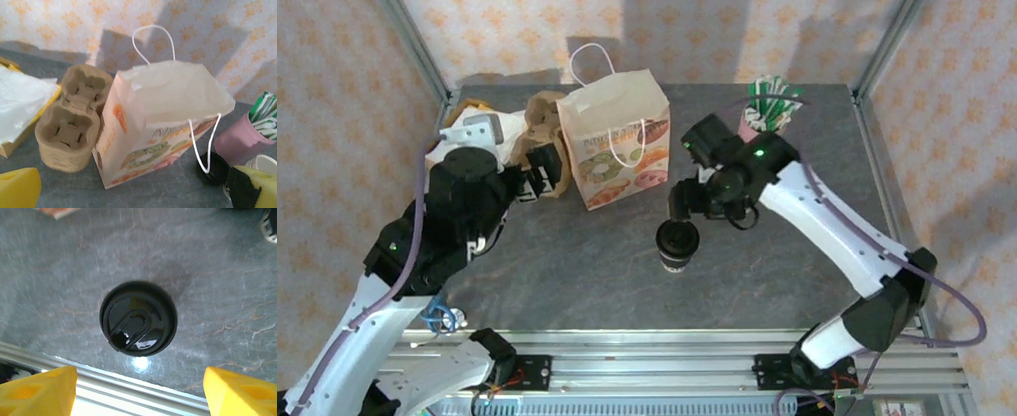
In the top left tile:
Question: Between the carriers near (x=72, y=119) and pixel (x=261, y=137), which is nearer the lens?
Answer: The carriers near (x=72, y=119).

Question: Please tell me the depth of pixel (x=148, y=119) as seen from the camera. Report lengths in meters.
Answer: 0.259 m.

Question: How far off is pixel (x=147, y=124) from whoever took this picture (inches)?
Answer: 10.0 in.

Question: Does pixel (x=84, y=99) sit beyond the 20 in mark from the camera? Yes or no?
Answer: No.

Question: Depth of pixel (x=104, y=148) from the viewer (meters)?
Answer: 0.401 m.

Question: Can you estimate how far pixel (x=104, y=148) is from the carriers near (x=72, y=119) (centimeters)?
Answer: 8.9 cm.

